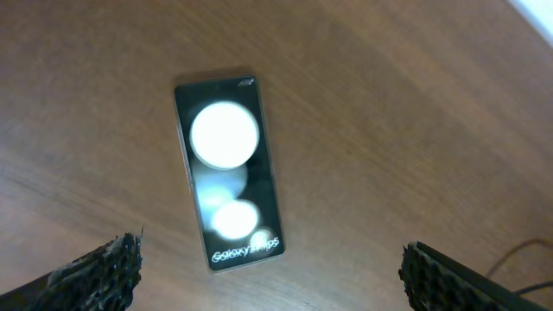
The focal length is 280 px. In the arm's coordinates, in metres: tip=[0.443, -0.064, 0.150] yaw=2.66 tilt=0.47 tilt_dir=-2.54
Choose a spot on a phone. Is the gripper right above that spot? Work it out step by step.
Phone: pixel (221, 124)
Going straight down, the gripper lands at: (234, 186)
Offset right in the picture ≈ -0.011 m
Offset up in the picture ≈ 0.054 m
Picture right, in the arm's axes = (cos(yaw), sin(yaw)) = (cos(2.66), sin(2.66)) = (-0.886, 0.463)
Picture up, in the arm's axes = (-sin(yaw), cos(yaw)) = (-0.463, -0.886)
Move = offset right × picture right + offset up × picture up = -0.011 × (-0.886, 0.463) + 0.054 × (-0.463, -0.886) = (-0.015, -0.053) m
Target = tip + move = (0.443, -0.064) + (-0.015, -0.053) = (0.428, -0.117) m
Distance to move = √((-0.015)² + (-0.053)²) = 0.055 m
Lined up (within 0.02 m)? 0.055 ≥ 0.02, so no
